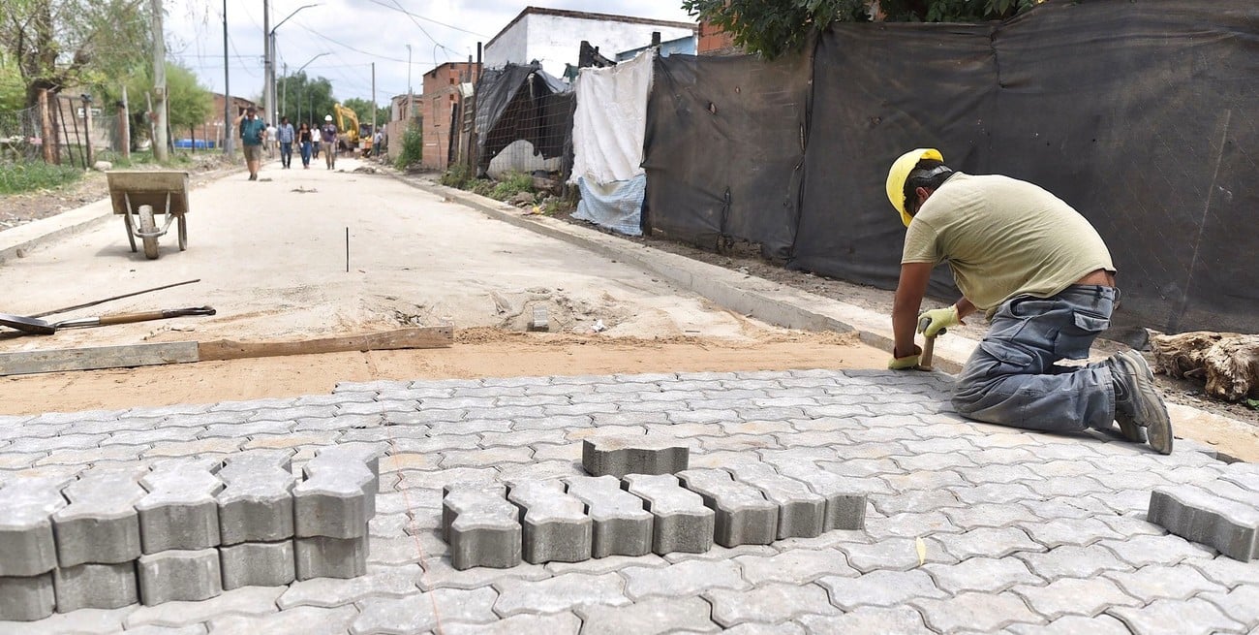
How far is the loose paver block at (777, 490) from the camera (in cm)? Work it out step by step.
Edge pixels: (729, 467), (822, 531)
Actual span ≈ 34.7 cm
Span in the image = √((822 - 729)² + (531 - 467)²) = 113 px
Focal length ≈ 830 px
Distance from the camera = focal length × actual span / span in the image = 830 × 34.7 / 113 = 254.9 cm
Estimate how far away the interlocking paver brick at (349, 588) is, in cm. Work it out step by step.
Edge pixels: (277, 599), (422, 576)
Actual span ≈ 38.1 cm
Span in the image = √((422 - 277)² + (599 - 576)²) = 147 px
Distance from the camera = focal length × actual span / span in the image = 830 × 38.1 / 147 = 215.1 cm
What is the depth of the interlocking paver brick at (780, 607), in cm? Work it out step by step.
Edge pixels: (711, 609), (828, 597)
Actual span ≈ 30.9 cm
Span in the image = √((828 - 711)² + (609 - 597)²) = 118 px
Distance from the camera = focal length × actual span / span in the image = 830 × 30.9 / 118 = 217.3 cm
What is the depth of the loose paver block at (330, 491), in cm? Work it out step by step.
Edge pixels: (342, 445), (342, 539)
Actual span ≈ 24.1 cm
Span in the image = 539 - 445 = 94 px
Distance from the camera = focal length × actual span / span in the image = 830 × 24.1 / 94 = 212.8 cm
